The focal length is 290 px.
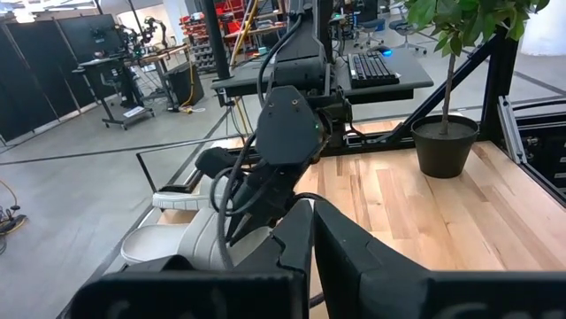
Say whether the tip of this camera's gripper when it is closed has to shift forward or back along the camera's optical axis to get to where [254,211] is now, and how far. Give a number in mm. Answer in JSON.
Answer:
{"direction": "forward", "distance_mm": 197}

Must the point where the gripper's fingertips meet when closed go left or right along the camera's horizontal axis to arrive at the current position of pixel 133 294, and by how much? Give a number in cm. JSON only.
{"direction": "left", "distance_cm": 2.9}

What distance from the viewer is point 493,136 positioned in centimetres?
66.3

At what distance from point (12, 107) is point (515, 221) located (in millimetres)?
5796

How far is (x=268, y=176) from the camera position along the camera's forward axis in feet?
0.996

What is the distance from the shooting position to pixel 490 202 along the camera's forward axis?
501 millimetres

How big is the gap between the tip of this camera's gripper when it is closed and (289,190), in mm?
200

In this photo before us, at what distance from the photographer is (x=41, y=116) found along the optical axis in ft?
14.484

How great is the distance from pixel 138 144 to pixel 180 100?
1170mm

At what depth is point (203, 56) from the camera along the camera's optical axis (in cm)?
485.8

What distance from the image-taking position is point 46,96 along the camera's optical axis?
438.7 centimetres

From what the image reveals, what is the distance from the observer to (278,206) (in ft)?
0.993

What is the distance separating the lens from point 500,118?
63.2 cm

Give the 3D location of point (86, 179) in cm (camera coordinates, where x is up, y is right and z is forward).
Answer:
(-17.7, -205.9, 293.4)

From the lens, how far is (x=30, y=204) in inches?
105.48

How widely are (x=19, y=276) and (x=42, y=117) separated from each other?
3594mm

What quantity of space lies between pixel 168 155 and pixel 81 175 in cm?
94.2

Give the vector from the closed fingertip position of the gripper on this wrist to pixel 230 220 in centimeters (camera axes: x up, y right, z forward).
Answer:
(-4.4, -7.0, 20.3)

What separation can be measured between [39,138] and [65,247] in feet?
11.751

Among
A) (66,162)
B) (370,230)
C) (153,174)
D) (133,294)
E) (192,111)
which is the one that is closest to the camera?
(133,294)

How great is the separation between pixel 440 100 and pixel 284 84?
1.510ft

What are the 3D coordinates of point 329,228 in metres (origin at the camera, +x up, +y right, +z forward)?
(-0.018, 0.012, 0.080)

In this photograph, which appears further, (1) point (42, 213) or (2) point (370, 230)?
(1) point (42, 213)

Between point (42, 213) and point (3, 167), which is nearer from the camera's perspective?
point (42, 213)

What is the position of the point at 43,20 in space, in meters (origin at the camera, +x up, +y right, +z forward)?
(2.062, -3.530, 4.144)

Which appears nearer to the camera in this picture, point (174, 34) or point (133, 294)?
point (133, 294)

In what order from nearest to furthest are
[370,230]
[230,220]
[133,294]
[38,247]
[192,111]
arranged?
[133,294]
[230,220]
[370,230]
[38,247]
[192,111]
